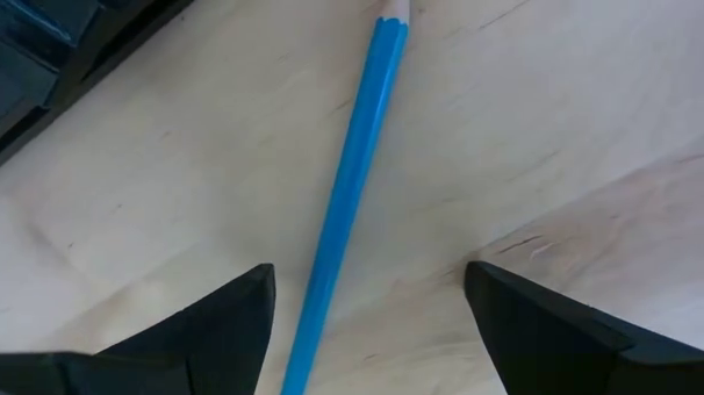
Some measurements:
From the camera's perspective on the wrist, up or down to point at the blue pencil?
Answer: Up, as the camera sees it.
